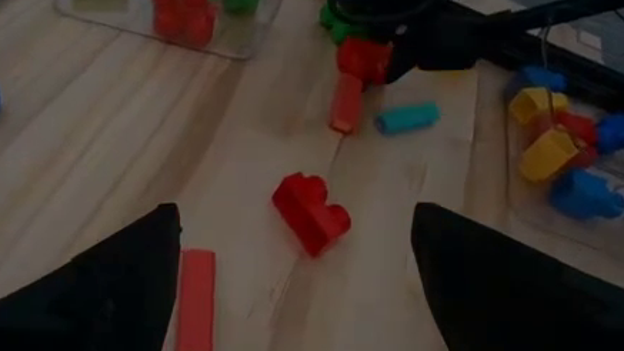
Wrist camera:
Give me the range from the camera to the red block near (312, 211). [centimeters] Roughly is fine. Answer in JSON.
Answer:
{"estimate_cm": 37}
Give me the range from the camera to the red bar near (194, 301). [centimeters] Roughly is fine. Answer in JSON.
Answer:
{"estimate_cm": 32}
Give me the range from the camera to the surface at (22, 264). [centimeters] Roughly is fine. Answer in JSON.
Answer:
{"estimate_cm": 31}
